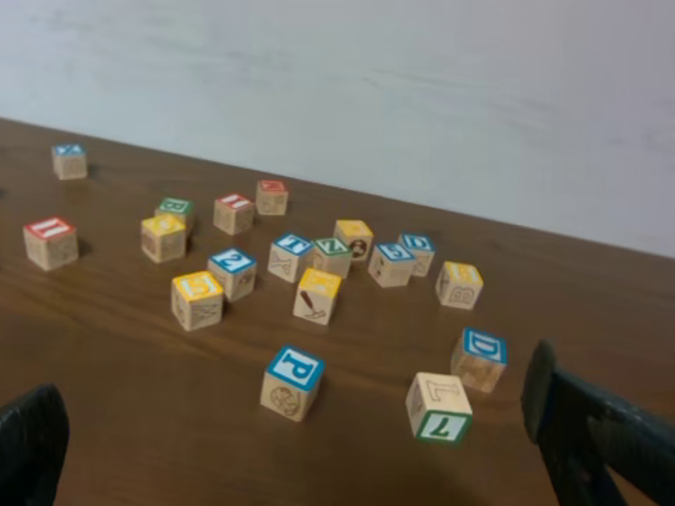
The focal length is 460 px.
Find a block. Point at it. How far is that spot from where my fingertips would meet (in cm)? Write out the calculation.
Where the fingertips would meet: at (286, 418), depth ≈ 9.5 cm
Block: at (294, 373), depth ≈ 28.8 cm
Ahead = object depth - fingertip depth = 28.8 - 9.5 = 19.3 cm
Right of the fingertips ≈ 0.5 cm
Down from the fingertips ≈ 4.2 cm
Distance = sqrt(ahead^2 + right^2 + down^2) = sqrt(19.3^2 + 0.5^2 + 4.2^2) = 19.8 cm
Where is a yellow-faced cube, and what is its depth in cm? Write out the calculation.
Pixel: (197, 293)
Edge pixels: (197, 273), (197, 328)
Span in pixels = 328 - 273 = 55 px
Physical span ≈ 4.2 cm
Distance from the camera = focal length * physical span / span in pixels = 460 * 4.2 / 55 = 35.1 cm
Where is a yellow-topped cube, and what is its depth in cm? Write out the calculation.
Pixel: (318, 286)
Edge pixels: (308, 320), (324, 272)
Span in pixels = sqrt((324 - 308)^2 + (320 - 272)^2) = 51 px
Physical span ≈ 4.2 cm
Distance from the camera = focal length * physical span / span in pixels = 460 * 4.2 / 51 = 37.9 cm
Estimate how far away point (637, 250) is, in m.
0.60
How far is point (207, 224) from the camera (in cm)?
48.7
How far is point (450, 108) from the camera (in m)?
0.55
